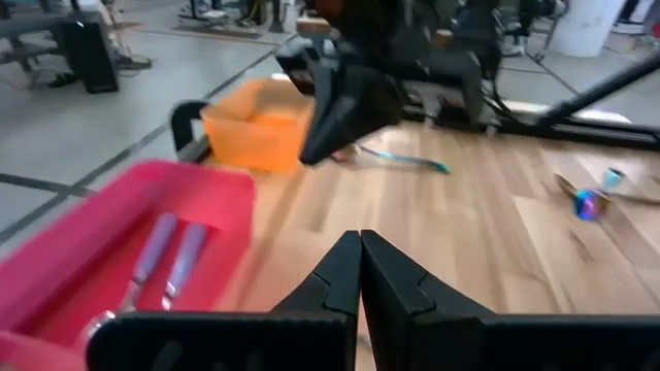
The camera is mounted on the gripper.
The distance between the lens and the point at (x=272, y=270) is 0.307 metres.
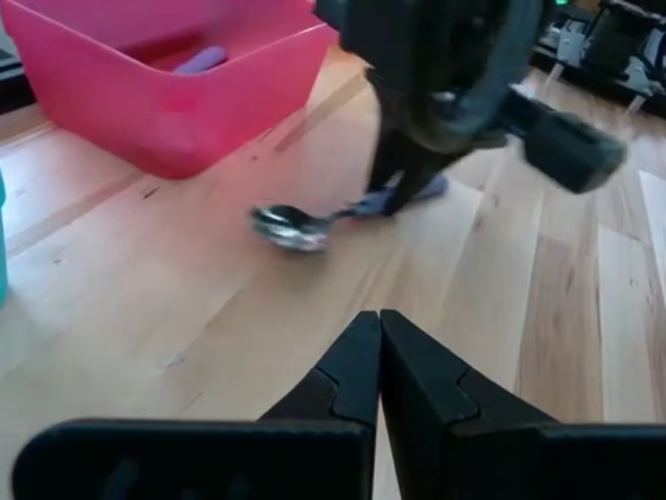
The distance between the lens and the point at (x=101, y=202) is 0.232 metres.
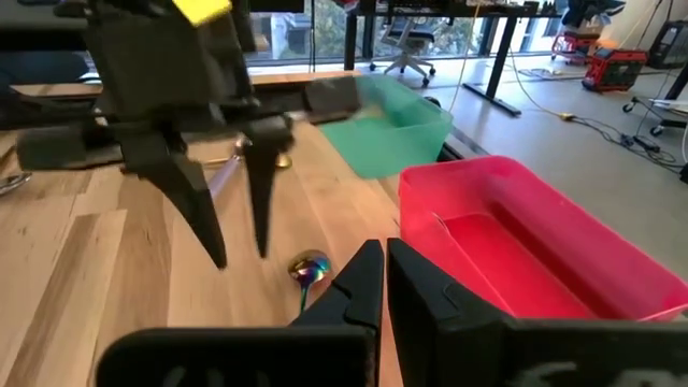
The distance between the lens and the point at (x=156, y=175) is 0.192 metres.
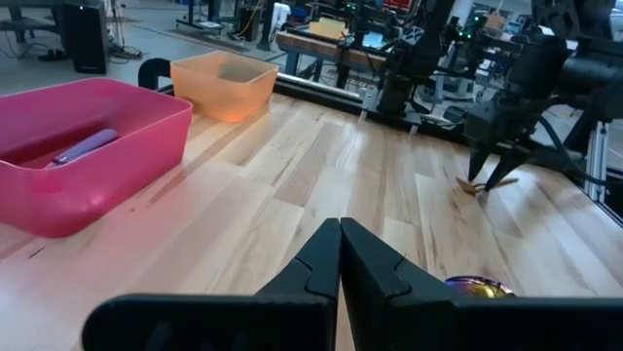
The distance between the lens and the point at (x=488, y=145) is 0.475 metres.
